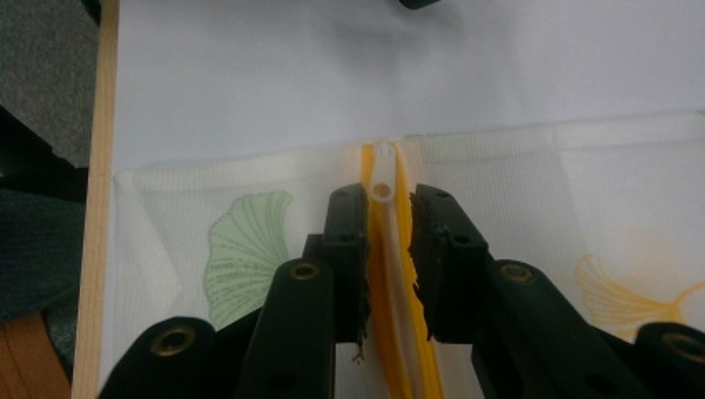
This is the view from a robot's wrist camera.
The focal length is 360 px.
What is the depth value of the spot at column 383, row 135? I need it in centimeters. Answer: 13.4 cm
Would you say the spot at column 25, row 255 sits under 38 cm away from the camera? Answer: yes
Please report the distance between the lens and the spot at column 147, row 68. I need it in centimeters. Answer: 14.6 cm
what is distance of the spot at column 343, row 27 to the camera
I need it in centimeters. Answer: 15.7 cm
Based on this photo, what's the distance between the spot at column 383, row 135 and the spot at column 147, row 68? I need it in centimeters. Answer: 10.0 cm
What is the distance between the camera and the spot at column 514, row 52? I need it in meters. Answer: 0.157 m
